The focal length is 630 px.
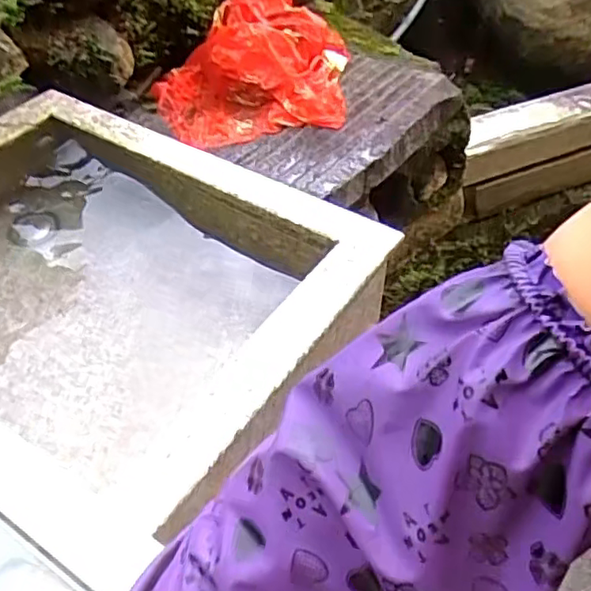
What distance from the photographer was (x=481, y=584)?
0.736 feet

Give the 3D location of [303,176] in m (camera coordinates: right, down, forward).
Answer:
(0.013, -0.192, 1.008)

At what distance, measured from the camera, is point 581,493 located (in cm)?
19.6

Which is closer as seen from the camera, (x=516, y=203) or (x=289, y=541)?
(x=289, y=541)

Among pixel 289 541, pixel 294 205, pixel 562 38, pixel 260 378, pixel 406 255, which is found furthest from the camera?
pixel 562 38

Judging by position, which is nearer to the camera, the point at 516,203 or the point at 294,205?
the point at 294,205

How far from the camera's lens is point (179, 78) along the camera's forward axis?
1125 mm

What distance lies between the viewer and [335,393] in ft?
0.813

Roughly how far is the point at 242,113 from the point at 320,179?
9.19 inches

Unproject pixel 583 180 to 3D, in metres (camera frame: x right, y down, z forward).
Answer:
(0.711, -0.284, 1.559)

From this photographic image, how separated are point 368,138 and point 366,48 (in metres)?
0.289

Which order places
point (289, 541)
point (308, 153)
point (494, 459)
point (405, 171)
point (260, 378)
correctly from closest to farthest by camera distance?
1. point (494, 459)
2. point (289, 541)
3. point (260, 378)
4. point (308, 153)
5. point (405, 171)

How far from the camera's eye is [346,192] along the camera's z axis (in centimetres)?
99.7

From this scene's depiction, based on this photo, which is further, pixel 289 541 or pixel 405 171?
pixel 405 171

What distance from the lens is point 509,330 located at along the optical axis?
8.11 inches

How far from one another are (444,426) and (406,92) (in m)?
1.045

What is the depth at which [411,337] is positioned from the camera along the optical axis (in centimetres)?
23.4

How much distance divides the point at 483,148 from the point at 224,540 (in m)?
1.263

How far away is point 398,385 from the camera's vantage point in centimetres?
22.5

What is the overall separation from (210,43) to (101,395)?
69.3 centimetres

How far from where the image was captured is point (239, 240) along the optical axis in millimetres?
827

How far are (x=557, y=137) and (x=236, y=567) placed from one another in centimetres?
141.5

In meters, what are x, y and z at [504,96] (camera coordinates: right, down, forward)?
(0.596, -0.567, 1.792)
